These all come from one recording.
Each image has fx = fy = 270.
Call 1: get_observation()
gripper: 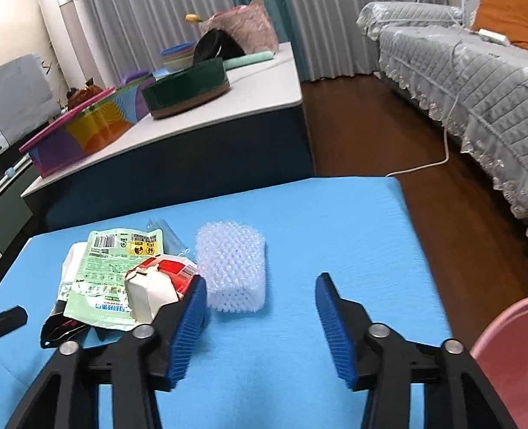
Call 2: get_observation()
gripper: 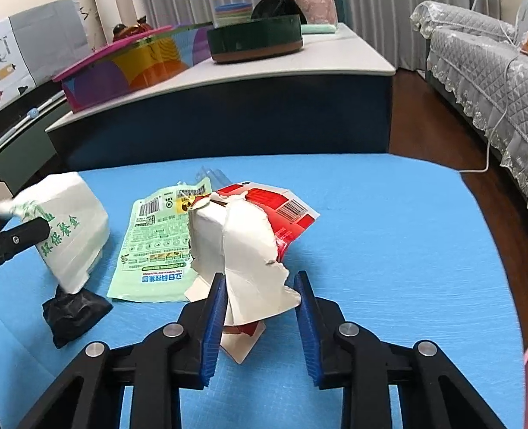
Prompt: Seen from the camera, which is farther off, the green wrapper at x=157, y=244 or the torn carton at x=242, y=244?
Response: The green wrapper

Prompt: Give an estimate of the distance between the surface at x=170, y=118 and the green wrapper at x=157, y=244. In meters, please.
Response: 0.175 metres

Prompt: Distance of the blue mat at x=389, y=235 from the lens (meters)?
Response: 0.195 metres

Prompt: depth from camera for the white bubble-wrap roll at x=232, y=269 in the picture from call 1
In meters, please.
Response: 0.197 metres

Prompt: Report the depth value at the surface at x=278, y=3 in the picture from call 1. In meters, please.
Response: 1.482 metres

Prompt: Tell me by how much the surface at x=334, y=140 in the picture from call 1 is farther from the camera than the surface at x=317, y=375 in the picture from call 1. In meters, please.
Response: 0.930 metres

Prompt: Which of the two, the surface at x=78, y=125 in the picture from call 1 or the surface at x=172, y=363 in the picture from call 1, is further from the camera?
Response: The surface at x=78, y=125 in the picture from call 1

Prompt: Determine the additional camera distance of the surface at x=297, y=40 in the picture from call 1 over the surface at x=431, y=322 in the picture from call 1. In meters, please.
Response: 1.532 metres

